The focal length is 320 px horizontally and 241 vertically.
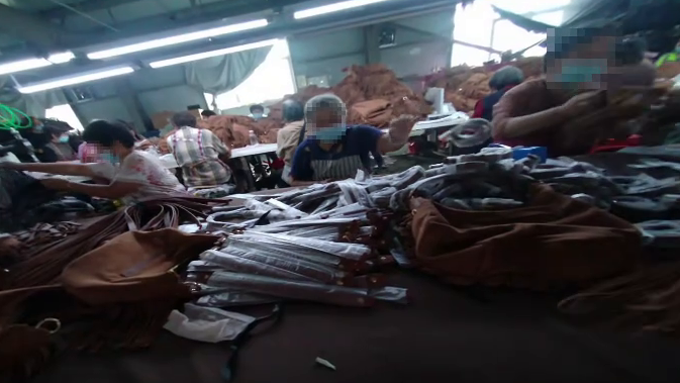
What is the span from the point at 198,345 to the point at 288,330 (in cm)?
14.8

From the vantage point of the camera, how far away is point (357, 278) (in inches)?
20.83

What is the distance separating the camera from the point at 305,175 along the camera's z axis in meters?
1.632

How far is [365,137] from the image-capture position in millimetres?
1590

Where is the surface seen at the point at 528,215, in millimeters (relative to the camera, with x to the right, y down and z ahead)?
(341, 67, 645)

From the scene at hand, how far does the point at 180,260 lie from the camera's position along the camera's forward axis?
70.6cm

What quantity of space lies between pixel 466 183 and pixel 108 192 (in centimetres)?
163.8

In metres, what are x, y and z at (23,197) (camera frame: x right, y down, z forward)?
(-1.677, 0.023, 1.456)

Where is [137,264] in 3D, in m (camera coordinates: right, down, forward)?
(-0.445, 0.209, 0.607)

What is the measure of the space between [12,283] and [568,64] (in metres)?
2.126

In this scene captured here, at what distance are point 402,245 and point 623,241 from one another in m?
0.329

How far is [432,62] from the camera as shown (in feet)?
29.485

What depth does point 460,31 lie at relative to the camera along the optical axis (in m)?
8.587

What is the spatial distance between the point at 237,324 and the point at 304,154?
4.194 feet

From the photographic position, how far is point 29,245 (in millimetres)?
878

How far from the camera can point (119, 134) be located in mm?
1437

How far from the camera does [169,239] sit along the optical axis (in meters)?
0.724
